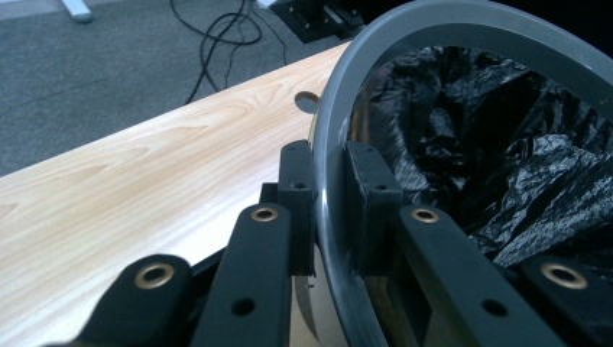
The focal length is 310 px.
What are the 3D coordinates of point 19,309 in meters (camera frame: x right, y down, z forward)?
(-0.268, 0.128, 0.292)

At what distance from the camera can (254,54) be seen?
4.884ft

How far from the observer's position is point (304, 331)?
0.350 metres

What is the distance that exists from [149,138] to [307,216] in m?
0.401

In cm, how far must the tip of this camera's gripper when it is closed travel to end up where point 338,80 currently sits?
3.5

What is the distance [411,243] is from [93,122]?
4.211 ft

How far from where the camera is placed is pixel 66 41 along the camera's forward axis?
1.217 m

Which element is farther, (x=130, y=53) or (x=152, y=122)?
(x=130, y=53)

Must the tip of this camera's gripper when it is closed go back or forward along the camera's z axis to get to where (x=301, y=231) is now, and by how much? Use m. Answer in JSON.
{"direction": "back", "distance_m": 0.031}

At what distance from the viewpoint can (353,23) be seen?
68.80 inches

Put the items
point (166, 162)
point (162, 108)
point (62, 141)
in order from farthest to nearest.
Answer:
point (162, 108), point (62, 141), point (166, 162)

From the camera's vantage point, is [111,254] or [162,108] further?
[162,108]

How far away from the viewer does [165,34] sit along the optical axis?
4.547 ft

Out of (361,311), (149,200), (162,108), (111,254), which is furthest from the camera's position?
(162,108)

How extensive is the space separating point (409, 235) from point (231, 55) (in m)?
1.524

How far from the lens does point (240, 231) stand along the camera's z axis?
6.7 centimetres

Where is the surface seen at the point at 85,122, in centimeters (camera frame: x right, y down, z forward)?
(-76.0, -17.7, 107.4)

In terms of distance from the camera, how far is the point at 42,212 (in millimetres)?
337

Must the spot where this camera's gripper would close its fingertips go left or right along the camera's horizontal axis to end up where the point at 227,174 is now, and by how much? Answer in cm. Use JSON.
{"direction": "left", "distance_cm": 11.6}

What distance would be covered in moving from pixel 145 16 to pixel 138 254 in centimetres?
143.3

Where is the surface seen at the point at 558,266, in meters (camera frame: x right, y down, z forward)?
(0.049, 0.018, 0.061)

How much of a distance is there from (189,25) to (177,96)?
0.445 meters

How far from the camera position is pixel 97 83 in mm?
1161

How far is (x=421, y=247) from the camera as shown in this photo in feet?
0.205

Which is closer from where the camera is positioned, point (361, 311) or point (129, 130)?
point (361, 311)

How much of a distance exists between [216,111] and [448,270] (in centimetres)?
45.5

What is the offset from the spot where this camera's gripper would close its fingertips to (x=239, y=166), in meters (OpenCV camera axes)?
(-0.102, -0.011, 0.322)
